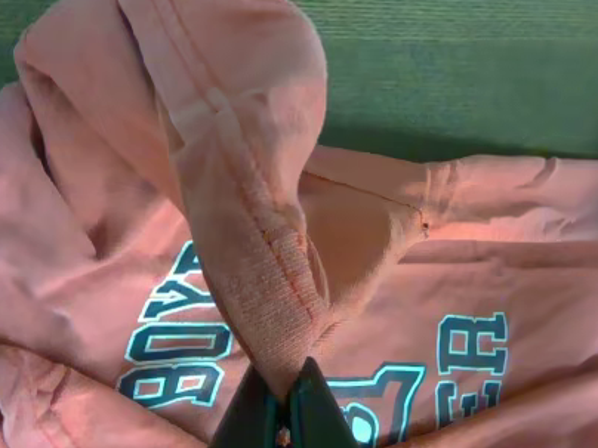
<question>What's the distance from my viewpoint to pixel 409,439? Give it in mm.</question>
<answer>269</answer>
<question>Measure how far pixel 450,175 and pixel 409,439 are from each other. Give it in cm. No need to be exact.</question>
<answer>15</answer>
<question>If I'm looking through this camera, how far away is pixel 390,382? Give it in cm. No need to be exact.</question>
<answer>27</answer>
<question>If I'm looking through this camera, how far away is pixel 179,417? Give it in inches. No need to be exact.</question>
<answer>8</answer>
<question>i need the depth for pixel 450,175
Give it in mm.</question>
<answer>278</answer>
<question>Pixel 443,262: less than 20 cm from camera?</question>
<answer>no</answer>
